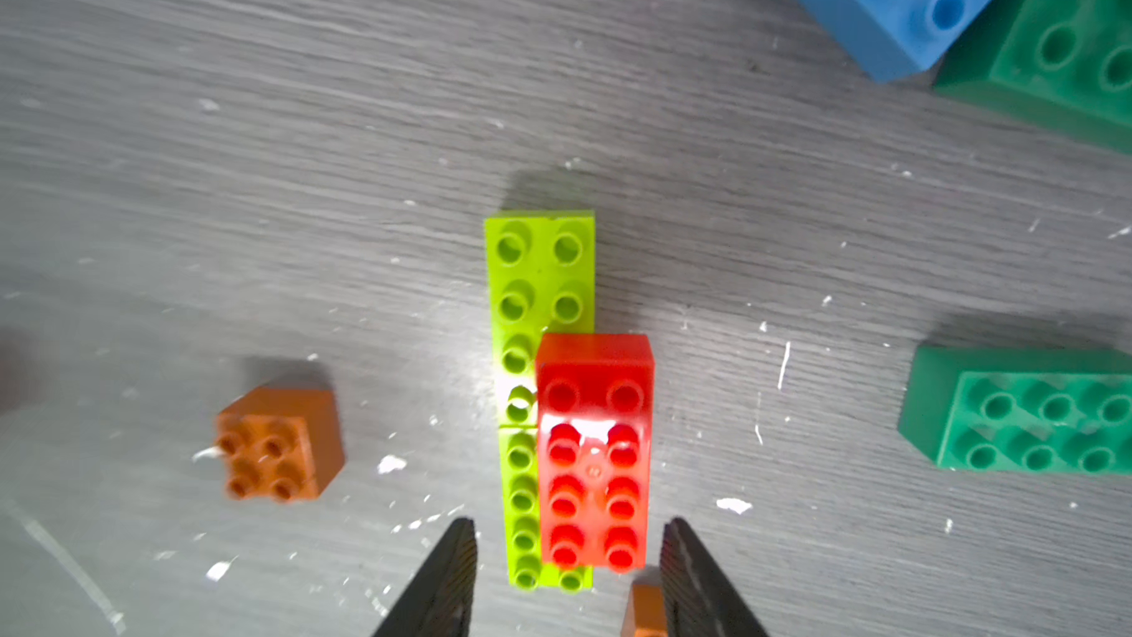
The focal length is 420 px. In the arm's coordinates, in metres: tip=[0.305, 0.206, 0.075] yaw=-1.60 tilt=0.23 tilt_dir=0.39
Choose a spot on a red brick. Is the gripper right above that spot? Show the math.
Red brick: pixel (593, 473)
Going straight down, the gripper lands at: (586, 468)
Error right in the image: about 0.002 m
Error up in the image: about -0.001 m
Image right, in the arm's axes = (cos(yaw), sin(yaw)) = (cos(-1.60), sin(-1.60)) = (-0.029, -1.000)
Image up, in the arm's axes = (-sin(yaw), cos(yaw)) = (1.000, -0.029)
Move = error right * image right + error up * image up = 0.002 * (-0.029, -1.000) + (-0.001) * (1.000, -0.029) = (-0.001, -0.002) m
Goal = tip + move = (0.305, 0.206) + (-0.001, -0.002) = (0.304, 0.204) m
Length of the move = sqrt((-0.001)^2 + (-0.002)^2) = 0.002 m
Lined up (within 0.02 m)? 0.002 < 0.02, so yes
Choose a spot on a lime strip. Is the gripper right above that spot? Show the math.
Lime strip: pixel (539, 283)
Going straight down, the gripper lands at: (586, 468)
Error right in the image: about -0.015 m
Error up in the image: about 0.046 m
Image right, in the arm's axes = (cos(yaw), sin(yaw)) = (cos(-1.60), sin(-1.60)) = (-0.029, -1.000)
Image up, in the arm's axes = (-sin(yaw), cos(yaw)) = (1.000, -0.029)
Move = error right * image right + error up * image up = -0.015 * (-0.029, -1.000) + 0.046 * (1.000, -0.029) = (0.046, 0.014) m
Goal = tip + move = (0.305, 0.206) + (0.046, 0.014) = (0.351, 0.220) m
Length of the move = sqrt(0.046^2 + 0.014^2) = 0.048 m
Lined up (within 0.02 m)? 0.048 >= 0.02, so no
